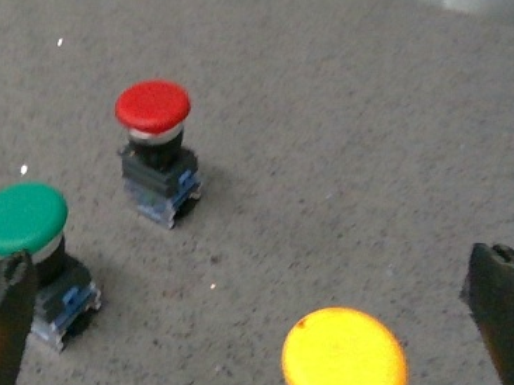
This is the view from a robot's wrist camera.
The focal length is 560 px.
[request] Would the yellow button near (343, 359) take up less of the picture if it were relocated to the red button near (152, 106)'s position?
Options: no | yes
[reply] yes
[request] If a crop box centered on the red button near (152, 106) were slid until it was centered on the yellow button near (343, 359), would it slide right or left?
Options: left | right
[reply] right
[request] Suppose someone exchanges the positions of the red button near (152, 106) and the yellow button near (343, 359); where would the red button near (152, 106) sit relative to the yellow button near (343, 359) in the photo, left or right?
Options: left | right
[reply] right
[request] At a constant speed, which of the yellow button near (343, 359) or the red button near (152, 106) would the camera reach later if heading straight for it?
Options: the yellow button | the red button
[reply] the red button
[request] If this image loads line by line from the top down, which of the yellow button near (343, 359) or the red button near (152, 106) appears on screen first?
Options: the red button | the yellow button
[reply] the red button
